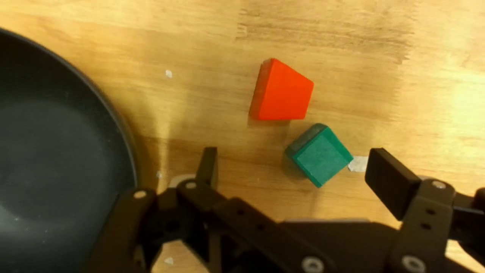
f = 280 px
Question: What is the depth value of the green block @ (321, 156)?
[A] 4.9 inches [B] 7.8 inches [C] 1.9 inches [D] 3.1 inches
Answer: B

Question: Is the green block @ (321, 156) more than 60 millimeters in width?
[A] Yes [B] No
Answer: B

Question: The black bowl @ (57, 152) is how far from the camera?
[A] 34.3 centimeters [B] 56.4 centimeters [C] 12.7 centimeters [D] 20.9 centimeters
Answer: D

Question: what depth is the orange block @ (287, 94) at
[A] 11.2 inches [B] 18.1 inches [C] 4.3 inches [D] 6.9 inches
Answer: D

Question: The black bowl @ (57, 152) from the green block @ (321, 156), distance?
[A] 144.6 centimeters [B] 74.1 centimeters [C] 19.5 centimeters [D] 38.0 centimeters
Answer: C

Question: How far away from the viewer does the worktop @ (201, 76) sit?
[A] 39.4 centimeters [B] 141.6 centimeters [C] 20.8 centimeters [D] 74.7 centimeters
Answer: C

